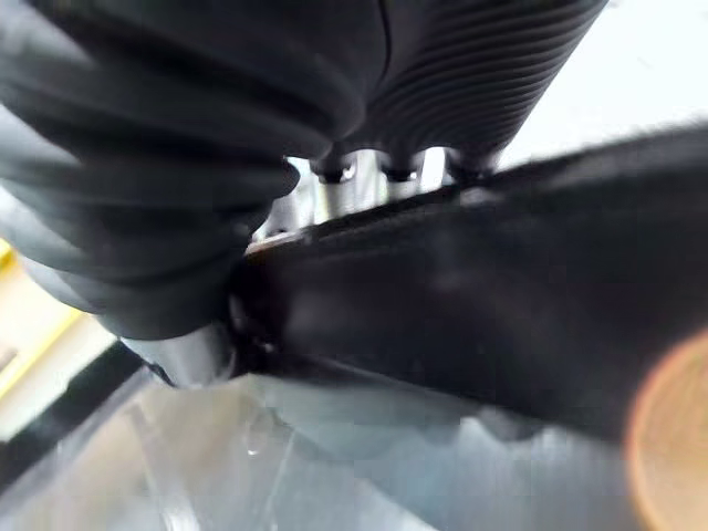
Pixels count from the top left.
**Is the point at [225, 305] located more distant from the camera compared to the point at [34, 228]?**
Yes.

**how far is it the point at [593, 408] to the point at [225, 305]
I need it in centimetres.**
About 8.6 centimetres.

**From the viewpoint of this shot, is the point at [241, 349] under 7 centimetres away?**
No.

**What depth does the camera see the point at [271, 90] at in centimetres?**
About 5.2 centimetres.

